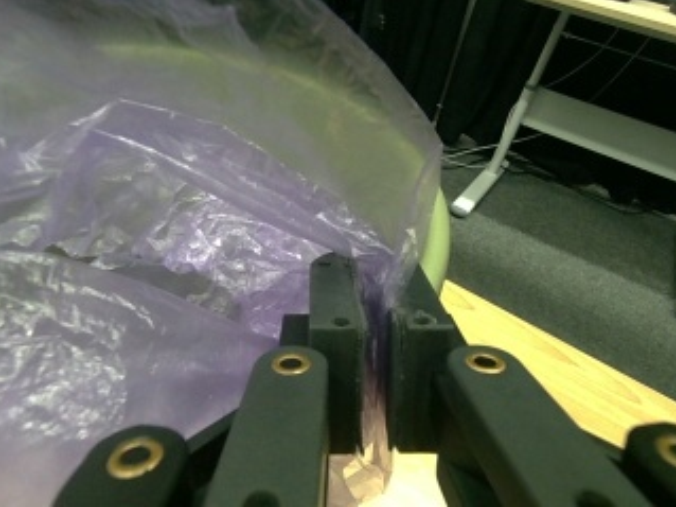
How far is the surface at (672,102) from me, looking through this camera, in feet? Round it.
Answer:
Roughly 5 feet
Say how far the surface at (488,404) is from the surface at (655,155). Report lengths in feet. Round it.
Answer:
Roughly 6 feet
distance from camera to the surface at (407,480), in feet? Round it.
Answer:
Roughly 1 foot
